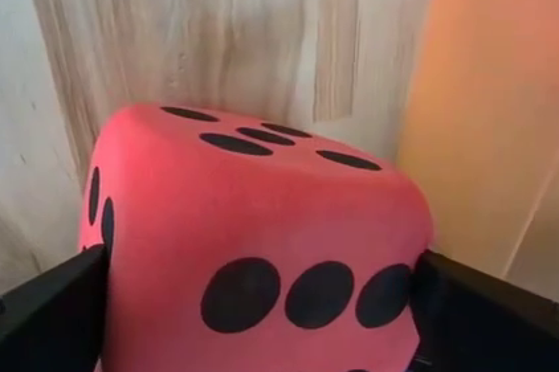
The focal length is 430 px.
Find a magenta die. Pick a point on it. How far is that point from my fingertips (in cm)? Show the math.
Where the fingertips would meet: at (260, 273), depth ≈ 11.0 cm
Magenta die: at (249, 274), depth ≈ 8.0 cm
Ahead = object depth - fingertip depth = 8.0 - 11.0 = -3.0 cm
Right of the fingertips ≈ -0.5 cm
Down from the fingertips ≈ -0.5 cm
Straight-line distance = √(ahead² + right² + down²) = √((-3.0)² + (-0.5)² + (-0.5)²) = 3.1 cm
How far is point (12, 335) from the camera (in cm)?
6.4
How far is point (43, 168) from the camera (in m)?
0.12
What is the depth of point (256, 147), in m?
0.09
